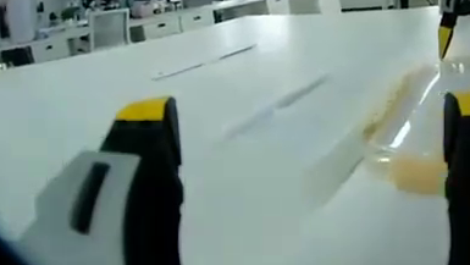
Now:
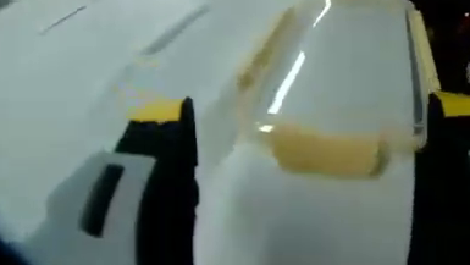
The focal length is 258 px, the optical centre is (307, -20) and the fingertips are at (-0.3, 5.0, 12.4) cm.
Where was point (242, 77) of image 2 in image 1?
[366, 127]
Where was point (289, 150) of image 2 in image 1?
[405, 176]
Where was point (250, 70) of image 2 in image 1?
[373, 122]
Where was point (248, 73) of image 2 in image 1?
[372, 124]
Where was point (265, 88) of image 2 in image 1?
[386, 134]
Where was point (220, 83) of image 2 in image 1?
[345, 132]
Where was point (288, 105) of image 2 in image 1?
[405, 144]
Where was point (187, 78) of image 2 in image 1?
[313, 127]
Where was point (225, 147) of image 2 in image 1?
[345, 175]
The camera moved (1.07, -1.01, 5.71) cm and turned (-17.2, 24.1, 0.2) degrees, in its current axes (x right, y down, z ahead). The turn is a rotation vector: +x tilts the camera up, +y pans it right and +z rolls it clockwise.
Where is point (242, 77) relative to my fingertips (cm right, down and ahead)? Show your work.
In image 1: (366, 127)
Lens distortion: too large to triangulate
Depth ≈ 20.1 cm
Right of the camera ≈ -5.5 cm
Down from the camera ≈ 8.2 cm
Offset = (right, down, depth) - fingertips = (-5.5, 8.2, 20.1) - (-0.3, 5.0, 12.4) = (-5.2, 3.2, 7.7) cm
Would the fingertips close on that exact spot? no
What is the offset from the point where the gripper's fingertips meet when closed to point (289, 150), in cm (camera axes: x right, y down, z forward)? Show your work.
In image 1: (405, 176)
Lens distortion: too large to triangulate
Depth ≈ 13.9 cm
Right of the camera ≈ -1.1 cm
Down from the camera ≈ 11.0 cm
Offset = (right, down, depth) - fingertips = (-1.1, 11.0, 13.9) - (-0.3, 5.0, 12.4) = (-0.8, 6.0, 1.5) cm
Would the fingertips close on that exact spot? no
